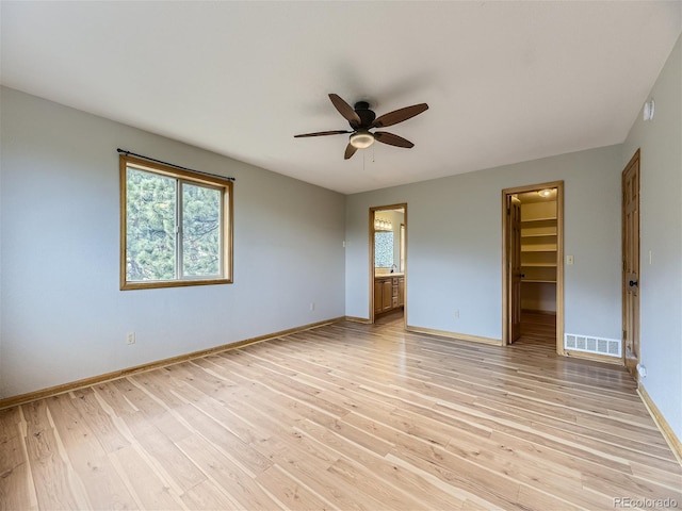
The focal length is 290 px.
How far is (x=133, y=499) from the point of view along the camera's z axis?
4.62ft

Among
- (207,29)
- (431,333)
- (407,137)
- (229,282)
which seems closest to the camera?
(207,29)

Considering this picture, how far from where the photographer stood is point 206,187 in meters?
3.69

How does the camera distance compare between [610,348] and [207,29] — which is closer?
[207,29]

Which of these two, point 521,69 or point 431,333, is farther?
point 431,333

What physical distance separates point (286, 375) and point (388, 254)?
5020mm

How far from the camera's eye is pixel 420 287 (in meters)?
4.73

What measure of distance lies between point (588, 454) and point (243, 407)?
229 centimetres

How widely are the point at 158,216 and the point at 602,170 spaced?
5040mm

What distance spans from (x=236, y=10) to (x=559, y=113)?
2.70 m

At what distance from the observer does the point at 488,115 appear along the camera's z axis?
2.63m

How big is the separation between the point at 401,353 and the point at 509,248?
210cm

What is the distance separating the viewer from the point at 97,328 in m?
2.72

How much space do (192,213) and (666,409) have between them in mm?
4495

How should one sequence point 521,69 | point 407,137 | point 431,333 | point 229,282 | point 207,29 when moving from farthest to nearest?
1. point 431,333
2. point 229,282
3. point 407,137
4. point 521,69
5. point 207,29

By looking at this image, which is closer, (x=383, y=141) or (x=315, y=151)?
(x=383, y=141)

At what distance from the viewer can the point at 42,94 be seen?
2367 mm

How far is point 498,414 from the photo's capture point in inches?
85.7

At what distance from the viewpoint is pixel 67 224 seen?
2549mm

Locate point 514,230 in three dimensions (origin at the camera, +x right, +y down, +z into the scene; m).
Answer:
(2.52, -0.36, 4.25)

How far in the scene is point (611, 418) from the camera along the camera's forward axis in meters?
2.10

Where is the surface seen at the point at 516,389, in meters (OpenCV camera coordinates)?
(1.57, 1.19, 2.61)

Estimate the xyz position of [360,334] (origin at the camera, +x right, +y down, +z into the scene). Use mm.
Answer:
(308, 1242, 4578)
